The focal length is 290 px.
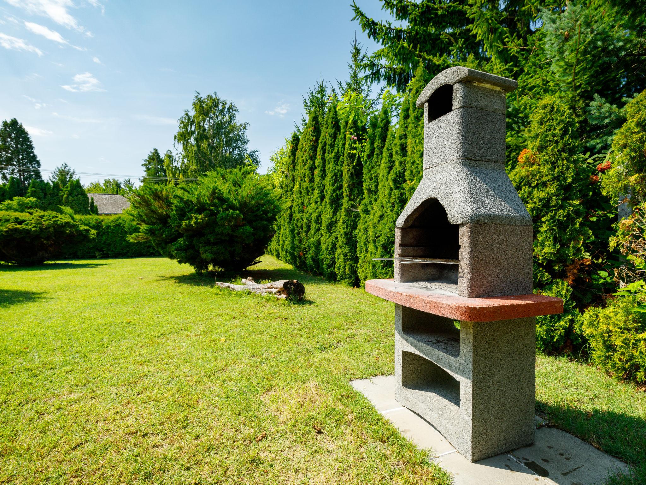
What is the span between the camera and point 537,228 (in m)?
3.82

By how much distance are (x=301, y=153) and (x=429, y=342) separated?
9724 mm

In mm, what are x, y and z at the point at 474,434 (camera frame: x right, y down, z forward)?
(1009, 1278, 1951)

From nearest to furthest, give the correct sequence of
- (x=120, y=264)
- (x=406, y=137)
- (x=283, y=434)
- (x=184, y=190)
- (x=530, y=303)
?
(x=530, y=303) < (x=283, y=434) < (x=406, y=137) < (x=184, y=190) < (x=120, y=264)

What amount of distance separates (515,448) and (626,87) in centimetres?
472

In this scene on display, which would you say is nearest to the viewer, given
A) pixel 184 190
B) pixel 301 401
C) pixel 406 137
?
pixel 301 401

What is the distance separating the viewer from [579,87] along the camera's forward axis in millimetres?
3803

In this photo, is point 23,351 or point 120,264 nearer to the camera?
point 23,351

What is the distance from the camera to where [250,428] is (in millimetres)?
2275

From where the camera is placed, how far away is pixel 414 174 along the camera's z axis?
5.75m

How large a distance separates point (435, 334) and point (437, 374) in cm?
56

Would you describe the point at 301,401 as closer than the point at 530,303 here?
No

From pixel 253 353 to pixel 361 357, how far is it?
1.35m

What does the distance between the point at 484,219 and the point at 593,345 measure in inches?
102

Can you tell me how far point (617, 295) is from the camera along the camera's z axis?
10.5 ft

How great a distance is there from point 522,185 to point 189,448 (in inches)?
181

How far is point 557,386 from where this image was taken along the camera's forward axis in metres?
2.95

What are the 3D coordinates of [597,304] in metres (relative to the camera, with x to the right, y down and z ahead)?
(3.35, 0.75, 3.59)

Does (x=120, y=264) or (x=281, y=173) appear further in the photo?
(x=281, y=173)

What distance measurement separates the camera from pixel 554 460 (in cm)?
196

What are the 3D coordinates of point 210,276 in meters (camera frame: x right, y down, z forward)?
(-3.50, 1.06, 9.14)

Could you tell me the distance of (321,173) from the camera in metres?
9.52

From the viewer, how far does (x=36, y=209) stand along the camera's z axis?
12.5 m
